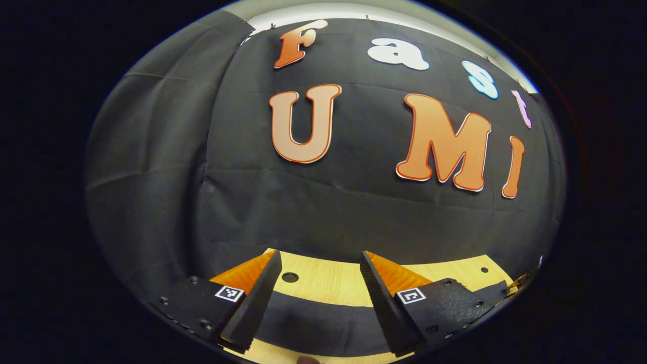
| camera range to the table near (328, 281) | 452 mm |
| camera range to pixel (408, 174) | 443 mm |
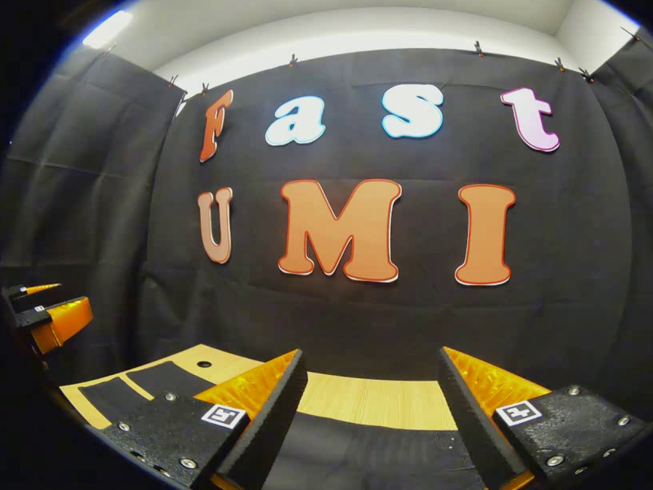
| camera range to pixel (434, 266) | 198 mm |
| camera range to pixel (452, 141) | 186 mm |
